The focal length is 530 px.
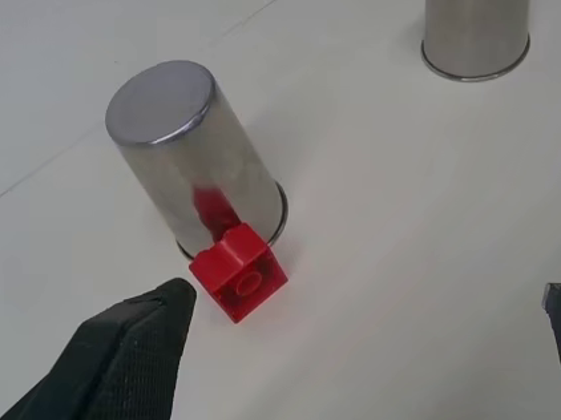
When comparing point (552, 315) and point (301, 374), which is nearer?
point (552, 315)

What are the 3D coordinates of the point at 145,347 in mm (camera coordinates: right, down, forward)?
(-20, 20, 77)

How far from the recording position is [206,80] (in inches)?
8.48

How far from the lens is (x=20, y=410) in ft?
0.205

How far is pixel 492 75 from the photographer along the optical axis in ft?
0.906

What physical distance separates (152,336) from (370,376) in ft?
0.469

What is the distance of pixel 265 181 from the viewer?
249mm

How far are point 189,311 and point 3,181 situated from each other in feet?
0.973

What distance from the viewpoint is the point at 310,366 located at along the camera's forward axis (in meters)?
0.215

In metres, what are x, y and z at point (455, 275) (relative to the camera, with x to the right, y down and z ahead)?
(0.074, 0.028, 0.217)

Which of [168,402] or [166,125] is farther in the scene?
[166,125]

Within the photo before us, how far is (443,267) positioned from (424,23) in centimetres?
16.9

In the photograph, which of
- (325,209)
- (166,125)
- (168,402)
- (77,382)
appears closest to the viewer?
(77,382)

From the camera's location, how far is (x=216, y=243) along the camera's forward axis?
231 mm

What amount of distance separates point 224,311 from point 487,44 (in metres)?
0.189

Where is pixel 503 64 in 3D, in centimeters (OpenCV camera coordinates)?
(11.8, -7.7, 27.5)

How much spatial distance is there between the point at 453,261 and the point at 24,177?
0.269m

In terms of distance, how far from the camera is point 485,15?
25.7 centimetres

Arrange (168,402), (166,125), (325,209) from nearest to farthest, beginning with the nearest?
(168,402) < (166,125) < (325,209)

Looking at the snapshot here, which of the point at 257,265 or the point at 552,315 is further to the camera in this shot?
the point at 257,265

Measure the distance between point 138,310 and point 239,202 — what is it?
15.5cm

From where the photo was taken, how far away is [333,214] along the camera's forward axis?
10.10 inches

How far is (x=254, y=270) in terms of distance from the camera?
226 mm
